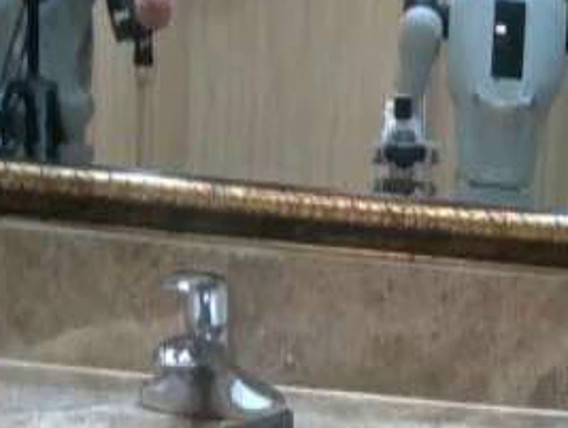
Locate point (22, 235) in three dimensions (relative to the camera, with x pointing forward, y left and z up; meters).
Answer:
(0.866, 0.291, -0.017)

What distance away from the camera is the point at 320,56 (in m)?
3.304

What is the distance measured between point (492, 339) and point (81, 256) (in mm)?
479

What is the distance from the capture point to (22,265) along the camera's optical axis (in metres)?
0.870

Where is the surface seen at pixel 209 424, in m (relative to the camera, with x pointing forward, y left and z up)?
(0.754, 0.074, -0.163)

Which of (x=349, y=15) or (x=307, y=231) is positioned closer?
(x=307, y=231)

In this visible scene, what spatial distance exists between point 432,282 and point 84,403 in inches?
15.27

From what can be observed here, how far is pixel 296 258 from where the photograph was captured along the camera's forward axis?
32.21 inches

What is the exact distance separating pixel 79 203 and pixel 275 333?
0.806ft

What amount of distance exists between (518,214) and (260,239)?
0.298 metres

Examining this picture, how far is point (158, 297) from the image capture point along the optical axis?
84.5 centimetres

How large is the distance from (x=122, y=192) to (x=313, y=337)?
247 mm

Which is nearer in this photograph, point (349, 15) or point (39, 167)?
point (39, 167)

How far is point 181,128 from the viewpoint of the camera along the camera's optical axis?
11.098 feet

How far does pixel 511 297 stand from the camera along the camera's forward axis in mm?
780

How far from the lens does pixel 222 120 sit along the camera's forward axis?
3.359 metres

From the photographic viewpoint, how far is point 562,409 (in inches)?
30.75

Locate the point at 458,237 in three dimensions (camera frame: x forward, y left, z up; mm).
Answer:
(780, -199, -19)

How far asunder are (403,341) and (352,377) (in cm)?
6.8

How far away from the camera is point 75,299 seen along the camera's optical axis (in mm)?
863
